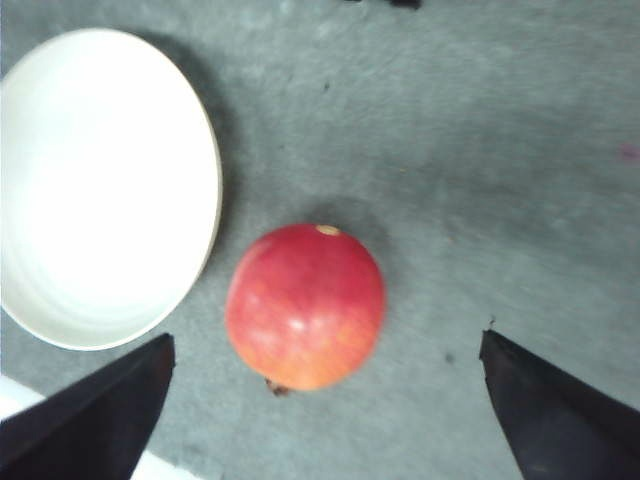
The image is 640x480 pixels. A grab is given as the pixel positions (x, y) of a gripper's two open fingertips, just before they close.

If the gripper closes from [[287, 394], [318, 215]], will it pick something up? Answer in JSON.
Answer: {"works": true}

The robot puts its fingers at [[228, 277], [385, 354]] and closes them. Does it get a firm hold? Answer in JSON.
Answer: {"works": true}

